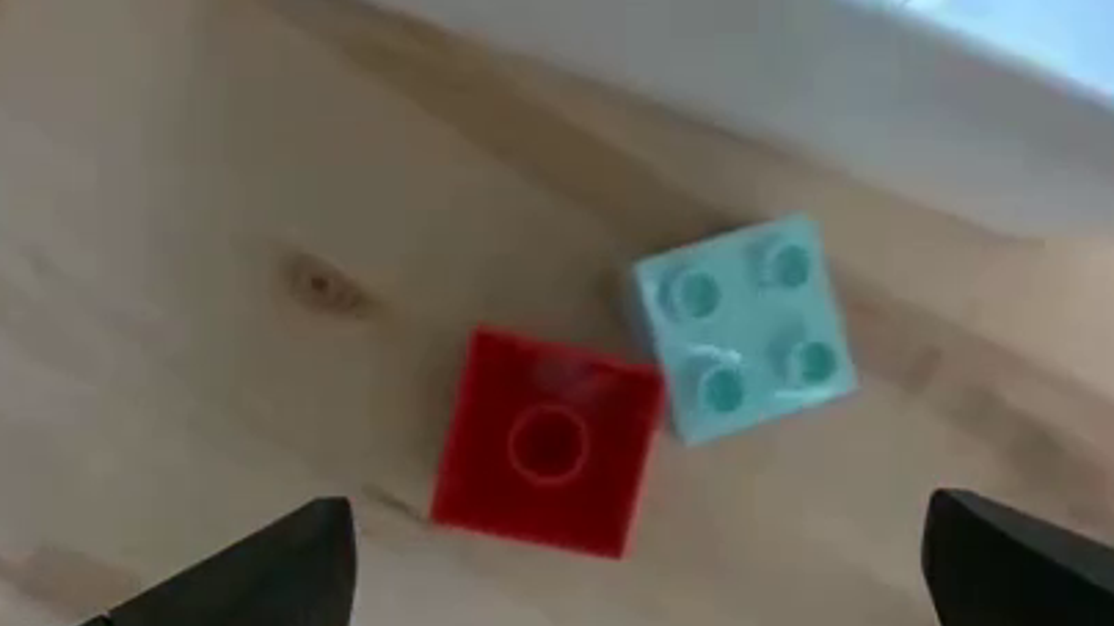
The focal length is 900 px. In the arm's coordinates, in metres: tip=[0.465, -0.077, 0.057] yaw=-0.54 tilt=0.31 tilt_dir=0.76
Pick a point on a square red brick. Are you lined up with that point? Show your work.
Square red brick: at (561, 406)
Where the gripper would land: (623, 494)
Gap right in the image ≈ -0.010 m
Gap up in the image ≈ 0.015 m
Image right, in the arm's axes = (cos(yaw), sin(yaw)) = (cos(-0.54), sin(-0.54)) = (0.858, -0.514)
Image up, in the arm's axes = (-sin(yaw), cos(yaw)) = (0.514, 0.858)
Move = gap right · image right + gap up · image up = -0.010 · (0.858, -0.514) + 0.015 · (0.514, 0.858) = (-0.001, 0.018) m
Target = tip + move = (0.465, -0.077) + (-0.001, 0.018) = (0.464, -0.059) m
Length of the move = √((-0.001)² + 0.018²) = 0.018 m
Lined up (within 0.02 m)? 0.018 < 0.02, so yes
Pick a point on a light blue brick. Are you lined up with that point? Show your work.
Light blue brick: at (737, 313)
Where the gripper would land: (623, 494)
Gap right in the image ≈ 0.019 m
Gap up in the image ≈ 0.030 m
Image right, in the arm's axes = (cos(yaw), sin(yaw)) = (cos(-0.54), sin(-0.54)) = (0.858, -0.514)
Image up, in the arm's axes = (-sin(yaw), cos(yaw)) = (0.514, 0.858)
Move = gap right · image right + gap up · image up = 0.019 · (0.858, -0.514) + 0.030 · (0.514, 0.858) = (0.032, 0.016) m
Target = tip + move = (0.465, -0.077) + (0.032, 0.016) = (0.497, -0.061) m
Length of the move = √(0.032² + 0.016²) = 0.036 m
Lined up (within 0.02 m)? 0.036 ≥ 0.02, so no
